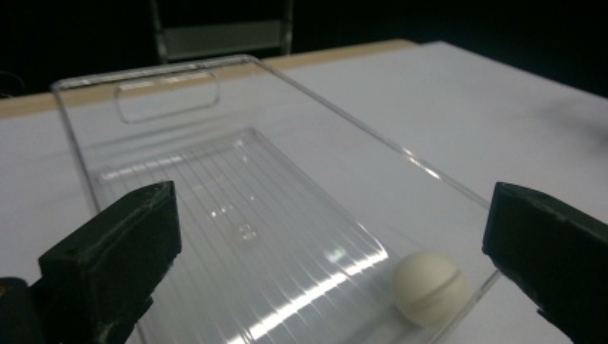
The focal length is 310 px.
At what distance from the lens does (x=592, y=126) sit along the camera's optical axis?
1.425 feet

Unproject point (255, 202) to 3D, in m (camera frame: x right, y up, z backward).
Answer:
(-0.039, -0.025, -0.255)

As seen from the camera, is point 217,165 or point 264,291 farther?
point 217,165

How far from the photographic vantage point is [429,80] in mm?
513

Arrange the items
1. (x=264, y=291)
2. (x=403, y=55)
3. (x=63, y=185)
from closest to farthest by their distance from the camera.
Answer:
(x=264, y=291) → (x=63, y=185) → (x=403, y=55)

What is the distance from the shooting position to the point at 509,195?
0.081 m

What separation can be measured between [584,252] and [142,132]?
0.343m

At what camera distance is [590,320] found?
0.208ft

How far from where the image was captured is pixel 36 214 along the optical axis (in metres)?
0.229

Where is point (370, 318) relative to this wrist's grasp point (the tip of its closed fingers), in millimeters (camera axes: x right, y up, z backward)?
(31, -81, -74)

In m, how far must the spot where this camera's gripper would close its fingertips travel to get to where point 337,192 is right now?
0.163

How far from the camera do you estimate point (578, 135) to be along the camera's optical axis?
412 millimetres

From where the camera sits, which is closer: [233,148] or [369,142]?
[369,142]

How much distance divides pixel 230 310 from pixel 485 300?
16.7 centimetres

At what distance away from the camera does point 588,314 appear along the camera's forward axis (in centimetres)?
6.3

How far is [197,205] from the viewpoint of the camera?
0.806 feet

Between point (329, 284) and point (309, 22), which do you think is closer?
point (329, 284)

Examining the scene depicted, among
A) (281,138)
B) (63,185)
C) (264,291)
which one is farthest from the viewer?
(281,138)

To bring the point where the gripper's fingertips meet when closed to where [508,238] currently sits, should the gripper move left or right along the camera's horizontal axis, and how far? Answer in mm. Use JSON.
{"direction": "right", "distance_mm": 44}

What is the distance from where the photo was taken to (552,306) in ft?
0.230

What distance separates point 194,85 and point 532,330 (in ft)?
1.186

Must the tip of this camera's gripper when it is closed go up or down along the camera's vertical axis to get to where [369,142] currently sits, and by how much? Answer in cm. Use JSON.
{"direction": "up", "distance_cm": 3.0}

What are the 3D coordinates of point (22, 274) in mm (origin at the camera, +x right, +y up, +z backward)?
(-176, -64, -193)

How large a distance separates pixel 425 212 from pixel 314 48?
194.0 centimetres

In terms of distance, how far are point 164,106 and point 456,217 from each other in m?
0.309

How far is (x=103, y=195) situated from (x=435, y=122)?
1.218 ft

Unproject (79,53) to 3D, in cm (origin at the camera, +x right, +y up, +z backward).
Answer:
(-84.0, 44.4, -115.5)
